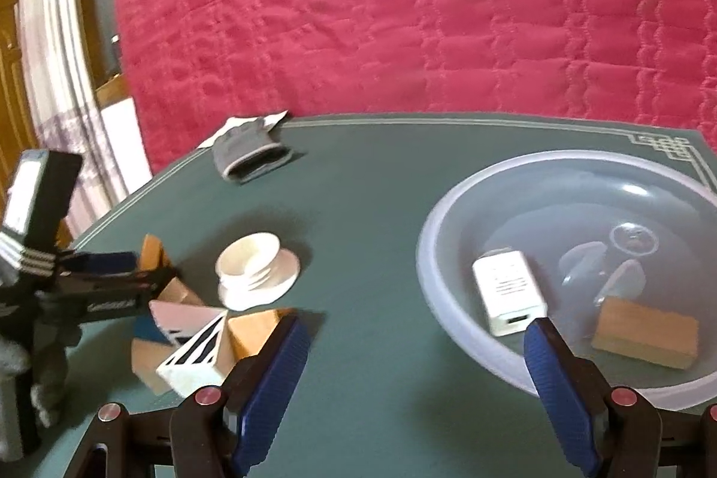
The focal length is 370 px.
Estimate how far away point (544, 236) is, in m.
0.248
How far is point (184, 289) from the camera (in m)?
0.213
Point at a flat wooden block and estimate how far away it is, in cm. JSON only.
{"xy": [647, 333], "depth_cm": 15.4}
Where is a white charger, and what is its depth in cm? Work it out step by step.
Location: (509, 291)
Endpoints: (481, 299), (537, 283)
Apparent size = sqrt((537 - 481)**2 + (299 - 283)**2) = 58 px
Actual size ~ 3.1 cm
Depth = focal length * actual size / apparent size = 370 * 3.1 / 58 = 19.8 cm
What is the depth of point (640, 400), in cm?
6.6
